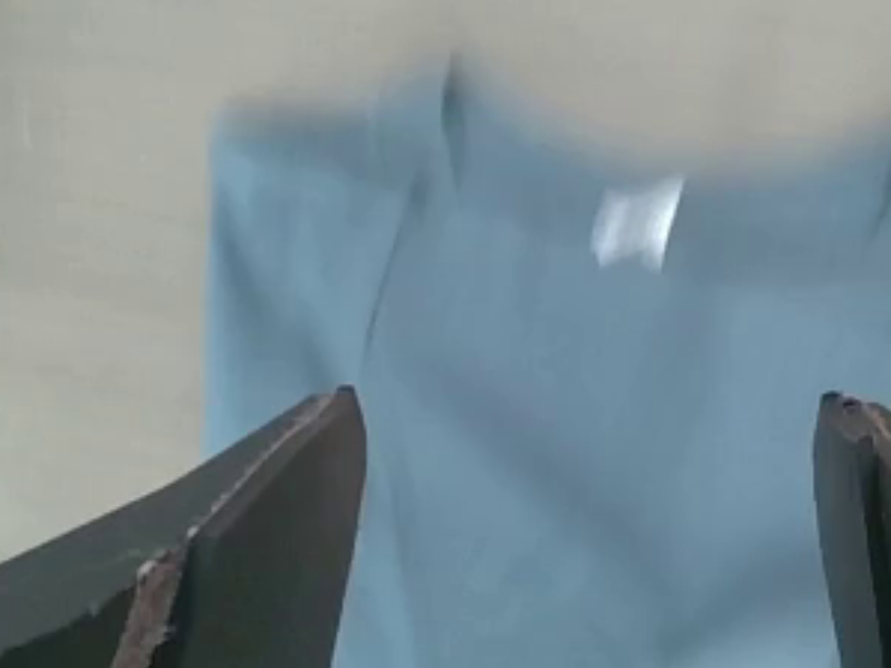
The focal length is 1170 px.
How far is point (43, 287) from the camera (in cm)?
43.2
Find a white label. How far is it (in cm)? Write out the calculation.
Location: (636, 219)
Opposite edges: (598, 217), (672, 225)
Apparent span = sqrt((672 - 598)**2 + (225 - 217)**2) = 74 px
Actual span ~ 2.5 cm
Depth = focal length * actual span / apparent span = 1170 * 2.5 / 74 = 39.5 cm
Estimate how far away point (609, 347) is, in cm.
38.5
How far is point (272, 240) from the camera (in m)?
0.414
